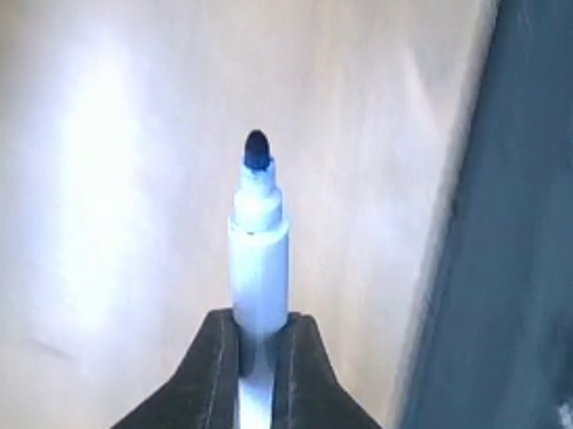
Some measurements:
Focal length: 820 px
Operator: Please give distance of the surface at (473, 155) from the surface at (308, 157).
A. 7.2 centimetres
B. 12.7 centimetres
Robot: A
Operator: From the camera, how far is the surface at (308, 157)?
A. 35.3 centimetres
B. 8.3 centimetres
C. 21.8 centimetres
D. 13.5 centimetres
Robot: A
Operator: Determine the distance from the surface at (559, 354) to the surface at (356, 5).
A. 46.1 centimetres
B. 12.1 centimetres
C. 18.9 centimetres
D. 29.5 centimetres
Robot: C
Operator: Camera-to-surface at (312, 109) range?
A. 75.8 centimetres
B. 34.7 centimetres
C. 15.9 centimetres
Robot: B
Operator: Measure how far the surface at (312, 109) and the surface at (26, 289) are from each other.
A. 15.0 centimetres
B. 26.7 centimetres
Robot: A
Operator: What's the depth to the surface at (559, 354)?
A. 38.5 centimetres
B. 77.1 centimetres
Robot: A
Operator: Check: the surface at (486, 130) nearer than 20 centimetres to camera?
A. No
B. Yes
Robot: A
